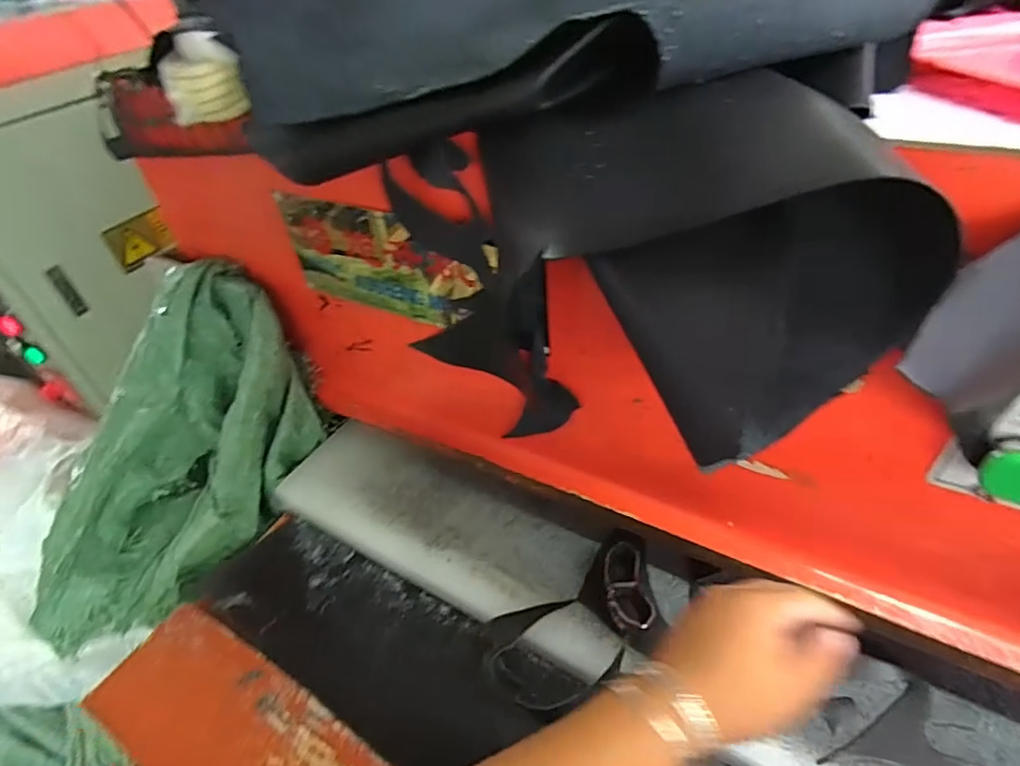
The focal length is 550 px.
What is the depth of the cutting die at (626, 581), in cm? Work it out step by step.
Opposite edges: (616, 542), (638, 631)
Real span ≈ 8.4 cm
Apparent span = sqrt((638 - 616)^2 + (631 - 542)^2) = 92 px
Depth = focal length * real span / apparent span = 550 * 8.4 / 92 = 50.2 cm
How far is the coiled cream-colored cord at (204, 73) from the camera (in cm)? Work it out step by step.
Opposite edges: (191, 30), (215, 123)
Real span ≈ 6.9 cm
Apparent span = sqrt((215 - 191)^2 + (123 - 30)^2) = 96 px
Depth = focal length * real span / apparent span = 550 * 6.9 / 96 = 39.5 cm
